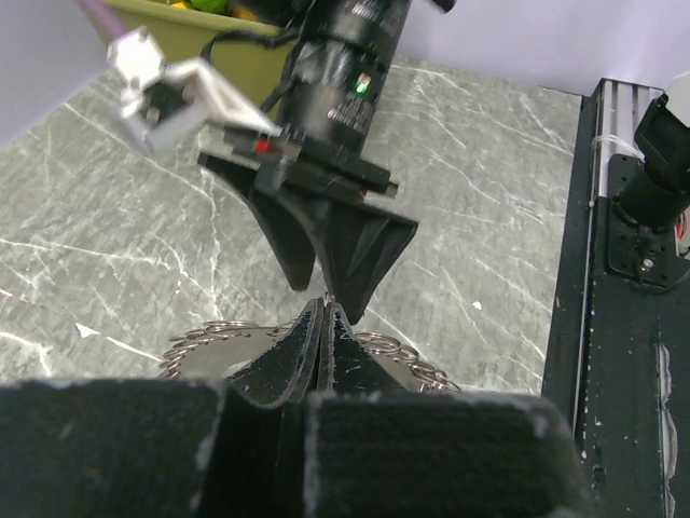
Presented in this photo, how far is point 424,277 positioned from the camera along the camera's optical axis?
44.5 cm

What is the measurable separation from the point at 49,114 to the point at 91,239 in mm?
261

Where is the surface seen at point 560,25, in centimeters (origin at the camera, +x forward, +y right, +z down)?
(63.0, 32.7, -35.7)

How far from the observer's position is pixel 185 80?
0.196 metres

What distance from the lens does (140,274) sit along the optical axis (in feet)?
1.452

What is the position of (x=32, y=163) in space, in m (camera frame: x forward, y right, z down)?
(0.537, -0.400, -0.126)

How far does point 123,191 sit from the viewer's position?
0.511 meters

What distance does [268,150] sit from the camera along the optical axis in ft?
0.678

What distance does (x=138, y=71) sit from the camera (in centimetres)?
18.6

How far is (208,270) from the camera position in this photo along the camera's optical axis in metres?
0.447

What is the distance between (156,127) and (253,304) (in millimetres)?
253

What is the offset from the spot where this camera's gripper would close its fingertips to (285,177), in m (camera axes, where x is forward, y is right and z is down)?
(0.046, -0.021, -0.056)

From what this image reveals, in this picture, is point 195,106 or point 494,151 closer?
point 195,106

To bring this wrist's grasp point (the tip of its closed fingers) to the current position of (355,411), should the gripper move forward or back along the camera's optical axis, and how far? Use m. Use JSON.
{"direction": "back", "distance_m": 0.117}

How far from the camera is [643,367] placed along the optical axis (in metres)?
0.387

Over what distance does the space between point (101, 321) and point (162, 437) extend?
44.3 cm

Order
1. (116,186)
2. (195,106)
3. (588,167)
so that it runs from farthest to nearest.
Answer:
(588,167)
(116,186)
(195,106)

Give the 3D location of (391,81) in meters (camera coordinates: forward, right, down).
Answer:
(0.654, 0.075, -0.280)

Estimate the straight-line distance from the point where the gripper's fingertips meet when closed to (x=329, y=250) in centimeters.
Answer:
8.7

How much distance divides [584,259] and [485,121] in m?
0.248

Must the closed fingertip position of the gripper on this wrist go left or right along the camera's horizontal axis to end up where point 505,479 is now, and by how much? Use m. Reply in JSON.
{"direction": "right", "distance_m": 0.017}

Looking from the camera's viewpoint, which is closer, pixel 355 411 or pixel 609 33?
pixel 355 411

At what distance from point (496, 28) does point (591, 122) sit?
0.212 m

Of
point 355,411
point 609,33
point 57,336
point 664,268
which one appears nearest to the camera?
point 355,411

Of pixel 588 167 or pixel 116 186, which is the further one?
pixel 588 167

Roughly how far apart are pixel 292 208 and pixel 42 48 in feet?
1.917

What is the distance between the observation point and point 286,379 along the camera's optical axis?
0.082m
